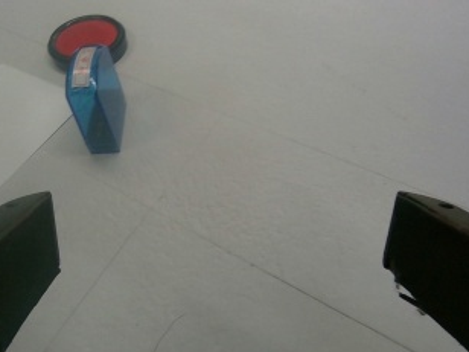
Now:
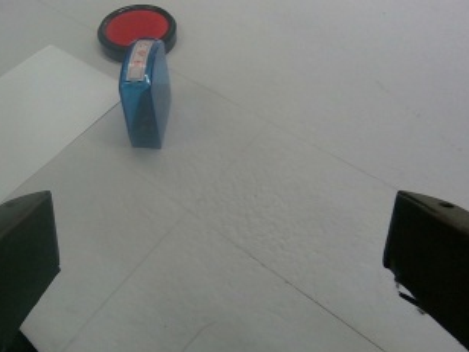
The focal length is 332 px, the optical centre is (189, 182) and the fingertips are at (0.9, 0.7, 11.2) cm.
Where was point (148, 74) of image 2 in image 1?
[93, 79]
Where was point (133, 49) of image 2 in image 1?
[77, 57]
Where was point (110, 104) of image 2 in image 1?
[66, 115]
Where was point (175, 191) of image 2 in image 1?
[137, 191]
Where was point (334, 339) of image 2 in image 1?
[302, 313]
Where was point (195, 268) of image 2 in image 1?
[162, 264]
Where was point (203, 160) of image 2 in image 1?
[161, 158]
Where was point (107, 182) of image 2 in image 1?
[68, 191]
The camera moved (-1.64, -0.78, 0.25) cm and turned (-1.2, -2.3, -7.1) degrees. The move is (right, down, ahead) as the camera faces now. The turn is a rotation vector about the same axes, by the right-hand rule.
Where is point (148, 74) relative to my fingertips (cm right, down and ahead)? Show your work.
In image 1: (93, 79)
Lens distortion: small
Without the rotation = (93, 79) rotated by (1.2, 2.3, 7.1) degrees = (120, 62)
Disparity in x = 120 − 148 = -28 px
Pixels from centre = 120 − 189 = -69 px
Depth = (focal length × move right − pixels from centre × move ahead) / disparity = (332 × (-1.64) − (-69) × 0.25) / (-28) = (-544.48 − (-17.25)) / (-28) = -527.23 / (-28) = 18.8 cm
Right of the camera = (x − centre x) × depth / focal length = (148 − 189) × 18.8 / 332 = -2.3 cm
Down from the camera = (y − centre y) × depth / focal length = (74 − 182) × 18.8 / 332 = -6.1 cm
Offset = (right, down, depth) − fingertips = (-2.3, -6.1, 18.8) − (0.9, 0.7, 11.2) = (-3.2, -6.8, 7.6) cm
Would closing now pinch that exact spot? no
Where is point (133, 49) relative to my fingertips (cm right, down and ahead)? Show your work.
In image 1: (77, 57)
Lens distortion: small
Without the rotation = (77, 57) rotated by (1.2, 2.3, 7.1) degrees = (107, 38)
Disparity in x = 107 − 133 = -26 px
Pixels from centre = 107 − 189 = -82 px
Depth = (focal length × move right − pixels from centre × move ahead) / disparity = (332 × (-1.64) − (-82) × 0.25) / (-26) = (-544.48 − (-20.5)) / (-26) = -523.98 / (-26) = 20.2 cm
Right of the camera = (x − centre x) × depth / focal length = (133 − 189) × 20.2 / 332 = -3.4 cm
Down from the camera = (y − centre y) × depth / focal length = (49 − 182) × 20.2 / 332 = -8.1 cm
Offset = (right, down, depth) − fingertips = (-3.4, -8.1, 20.2) − (0.9, 0.7, 11.2) = (-4.3, -8.8, 9.0) cm
Would closing now pinch that exact spot? no
